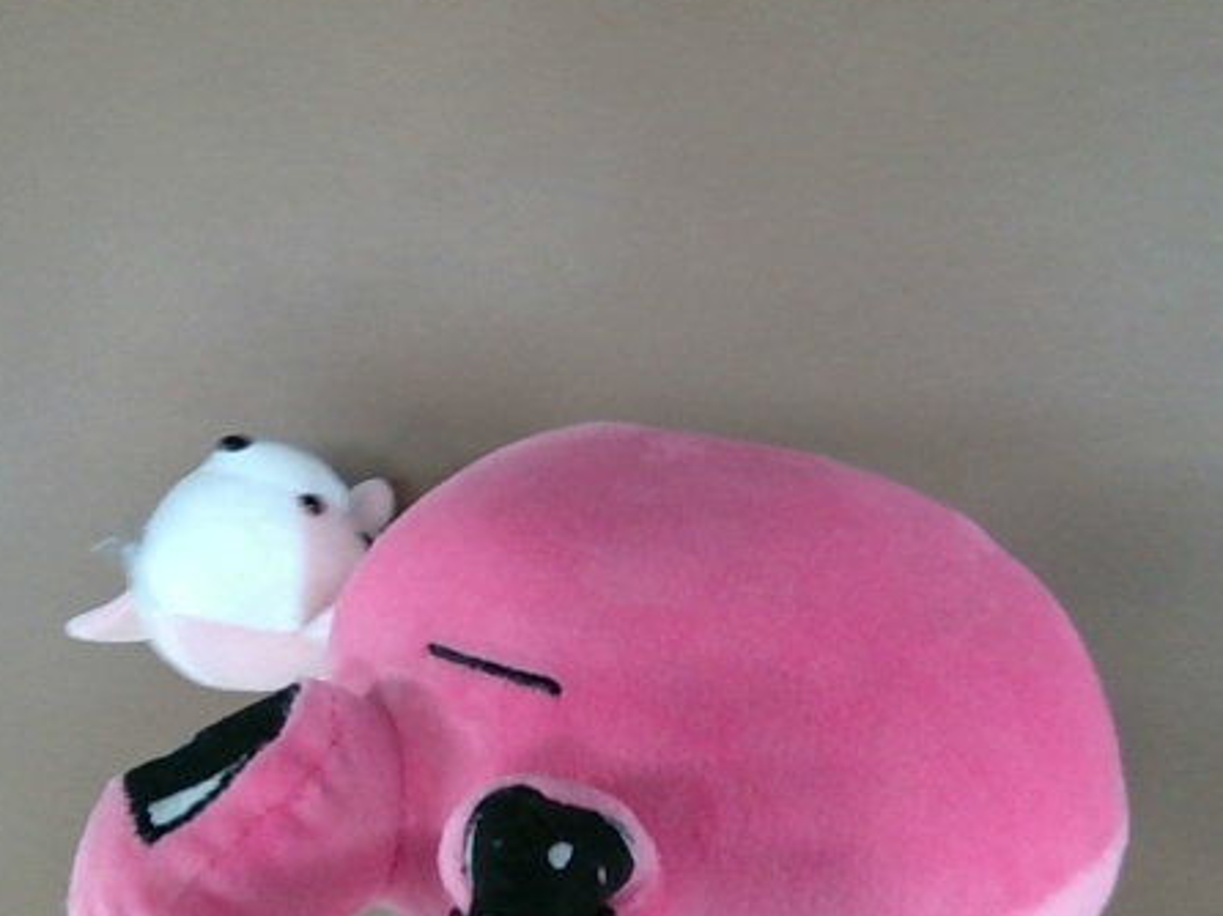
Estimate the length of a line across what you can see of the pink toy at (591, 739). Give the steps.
Actual span ~ 16.3 cm
Opposite edges: (249, 709), (1120, 786)
Span in the image = sqrt((1120 - 249)**2 + (786 - 709)**2) = 874 px
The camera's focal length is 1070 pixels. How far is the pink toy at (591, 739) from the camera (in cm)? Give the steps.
Depth = focal length * actual span / span in the image = 1070 * 16.3 / 874 = 20.0 cm
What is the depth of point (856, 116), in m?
0.45
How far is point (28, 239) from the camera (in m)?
0.67
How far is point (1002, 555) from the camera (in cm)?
21.6
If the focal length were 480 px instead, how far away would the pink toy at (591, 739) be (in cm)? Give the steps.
Depth = focal length * actual span / span in the image = 480 * 16.3 / 874 = 9.0 cm
